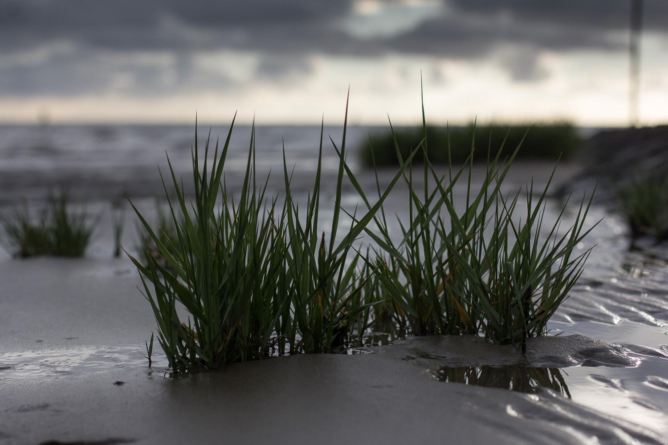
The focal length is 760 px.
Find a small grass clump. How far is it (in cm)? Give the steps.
Location: (253, 269)
Opposite edges: (135, 263), (371, 275)
Apparent size = sqrt((371 - 135)^2 + (275 - 263)^2) = 236 px
Actual size ≈ 25.5 cm
Depth = focal length * actual size / apparent size = 760 * 25.5 / 236 = 82.1 cm
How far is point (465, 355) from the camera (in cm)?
84.9
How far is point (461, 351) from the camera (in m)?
0.86
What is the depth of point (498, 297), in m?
0.88
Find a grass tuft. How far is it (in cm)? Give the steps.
Location: (344, 280)
Opposite edges: (141, 273), (588, 250)
Apparent size = sqrt((588 - 141)^2 + (273 - 250)^2) = 448 px
Actual size ≈ 50.9 cm
Depth = focal length * actual size / apparent size = 760 * 50.9 / 448 = 86.3 cm
